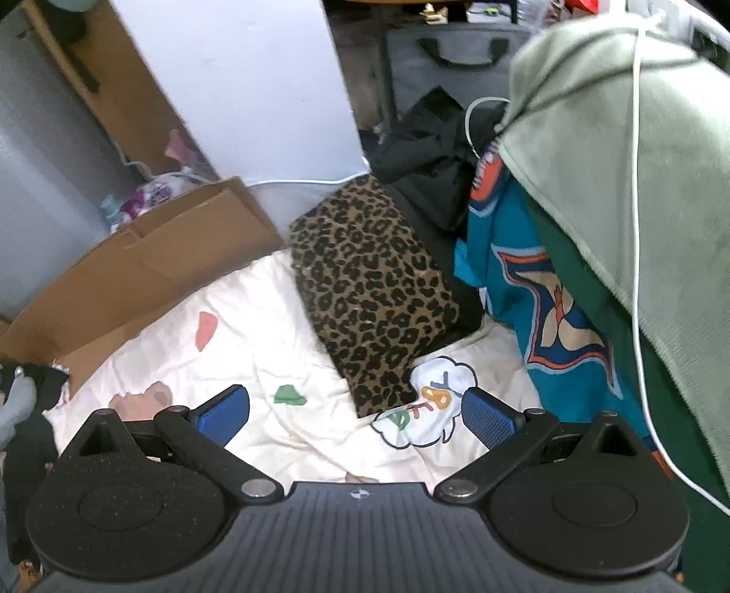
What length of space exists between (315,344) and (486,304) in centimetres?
27.4

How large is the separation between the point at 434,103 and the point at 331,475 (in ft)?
2.43

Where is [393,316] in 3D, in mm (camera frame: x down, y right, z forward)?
(10, 42, 466)

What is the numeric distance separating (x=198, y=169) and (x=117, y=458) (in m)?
0.60

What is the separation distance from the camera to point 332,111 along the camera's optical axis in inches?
18.19

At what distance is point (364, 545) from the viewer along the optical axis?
43 millimetres

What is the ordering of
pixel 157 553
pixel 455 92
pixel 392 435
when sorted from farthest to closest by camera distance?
pixel 455 92
pixel 392 435
pixel 157 553

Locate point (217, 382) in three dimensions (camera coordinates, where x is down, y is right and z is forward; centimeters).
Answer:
(13.0, -25.8, 55.2)

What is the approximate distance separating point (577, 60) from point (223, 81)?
1.364ft

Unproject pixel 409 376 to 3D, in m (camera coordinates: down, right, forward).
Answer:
(0.093, 0.064, 0.456)

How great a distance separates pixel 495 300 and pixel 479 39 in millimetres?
568

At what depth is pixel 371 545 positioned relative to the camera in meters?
0.04

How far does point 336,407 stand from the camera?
49.2 centimetres

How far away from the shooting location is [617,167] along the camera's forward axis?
155 mm

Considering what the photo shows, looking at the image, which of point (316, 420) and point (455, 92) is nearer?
point (316, 420)

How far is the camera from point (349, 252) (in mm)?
508

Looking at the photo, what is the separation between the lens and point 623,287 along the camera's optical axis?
0.18 meters

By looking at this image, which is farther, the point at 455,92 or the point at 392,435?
the point at 455,92

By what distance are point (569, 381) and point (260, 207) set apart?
53.7 centimetres

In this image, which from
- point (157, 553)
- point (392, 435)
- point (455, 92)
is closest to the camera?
point (157, 553)

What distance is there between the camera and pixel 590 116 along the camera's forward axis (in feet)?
0.53

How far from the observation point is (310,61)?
1.239 feet

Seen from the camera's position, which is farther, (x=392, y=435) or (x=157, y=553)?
(x=392, y=435)
